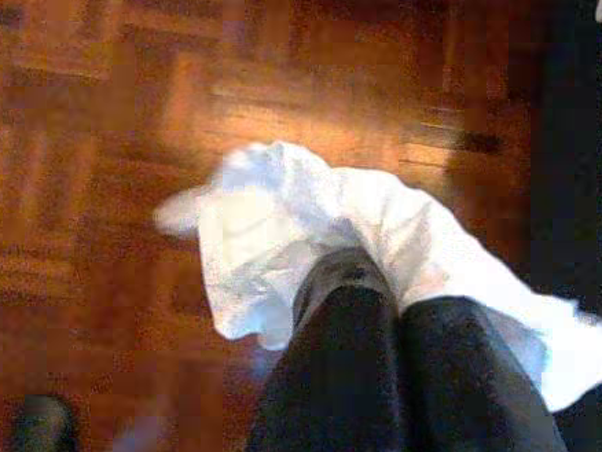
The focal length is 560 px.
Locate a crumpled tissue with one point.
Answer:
(287, 234)

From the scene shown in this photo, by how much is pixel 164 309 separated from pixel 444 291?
2.107 ft

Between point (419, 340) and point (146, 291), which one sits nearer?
point (419, 340)

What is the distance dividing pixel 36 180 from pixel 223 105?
0.806 feet

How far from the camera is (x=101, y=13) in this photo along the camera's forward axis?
0.742 m

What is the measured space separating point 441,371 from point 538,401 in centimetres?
1.1

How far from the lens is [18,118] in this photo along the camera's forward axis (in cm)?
72.7

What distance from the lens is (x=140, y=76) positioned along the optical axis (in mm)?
728

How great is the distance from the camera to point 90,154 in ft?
2.349

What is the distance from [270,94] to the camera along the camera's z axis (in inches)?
28.31

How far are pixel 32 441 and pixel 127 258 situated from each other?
0.227 metres

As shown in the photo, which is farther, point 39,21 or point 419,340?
point 39,21

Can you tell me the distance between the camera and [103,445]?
67.6 centimetres

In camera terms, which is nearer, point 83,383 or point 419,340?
point 419,340

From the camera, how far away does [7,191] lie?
715mm

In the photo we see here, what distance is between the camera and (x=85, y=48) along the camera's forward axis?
736 millimetres

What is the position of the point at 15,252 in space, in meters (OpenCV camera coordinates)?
(-0.342, 0.032, 0.704)

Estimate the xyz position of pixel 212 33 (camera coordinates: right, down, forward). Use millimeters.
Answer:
(-113, -248, 732)
